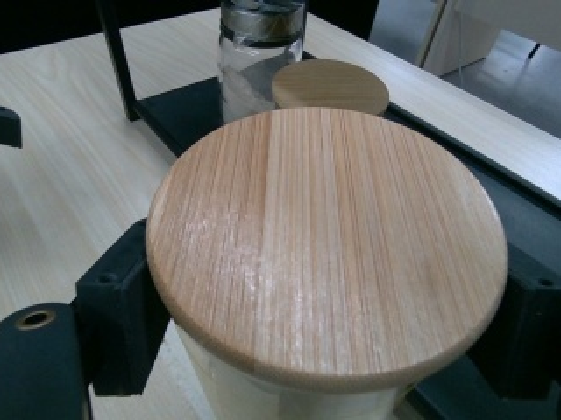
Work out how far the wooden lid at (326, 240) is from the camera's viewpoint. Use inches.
2.8
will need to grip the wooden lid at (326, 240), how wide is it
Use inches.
2.6
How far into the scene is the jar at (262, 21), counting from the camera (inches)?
9.6
